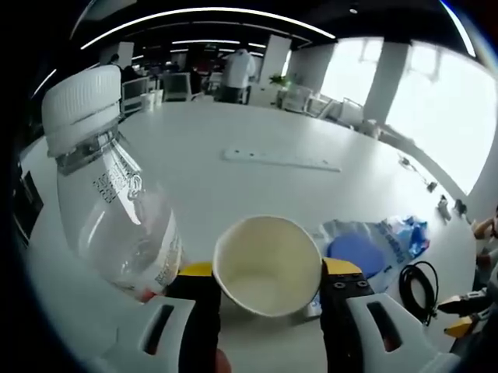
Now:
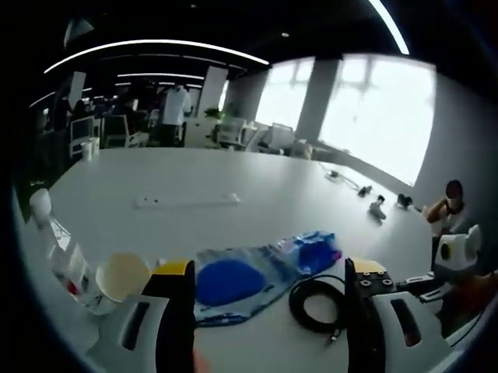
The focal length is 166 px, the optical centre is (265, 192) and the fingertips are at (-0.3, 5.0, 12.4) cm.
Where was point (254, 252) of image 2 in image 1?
[372, 229]
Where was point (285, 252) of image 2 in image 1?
[394, 232]
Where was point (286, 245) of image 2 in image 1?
[394, 225]
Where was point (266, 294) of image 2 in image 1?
[386, 274]
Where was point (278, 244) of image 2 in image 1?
[389, 223]
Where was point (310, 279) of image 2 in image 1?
[412, 264]
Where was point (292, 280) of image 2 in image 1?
[404, 262]
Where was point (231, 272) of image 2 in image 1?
[358, 248]
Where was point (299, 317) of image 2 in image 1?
[405, 300]
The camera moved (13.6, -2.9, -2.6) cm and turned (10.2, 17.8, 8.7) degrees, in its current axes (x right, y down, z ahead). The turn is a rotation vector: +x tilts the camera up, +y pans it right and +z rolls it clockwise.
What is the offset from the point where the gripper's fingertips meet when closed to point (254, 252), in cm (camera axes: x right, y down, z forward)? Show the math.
In image 1: (372, 229)
Lens distortion: too large to triangulate
Estimated depth ~ 29.8 cm
Right of the camera ~ -1.9 cm
Down from the camera ~ 11.5 cm
From the fingertips = (right, down, depth) - fingertips = (-1.9, 11.5, 29.8) - (-0.3, 5.0, 12.4) = (-1.6, 6.5, 17.4) cm
Between the fingers? no
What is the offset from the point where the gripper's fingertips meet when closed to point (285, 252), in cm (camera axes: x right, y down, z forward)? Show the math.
In image 1: (394, 232)
Lens distortion: too large to triangulate
Estimated depth ~ 30.6 cm
Right of the camera ~ 3.9 cm
Down from the camera ~ 11.7 cm
From the fingertips = (right, down, depth) - fingertips = (3.9, 11.7, 30.6) - (-0.3, 5.0, 12.4) = (4.2, 6.7, 18.2) cm
Between the fingers? no
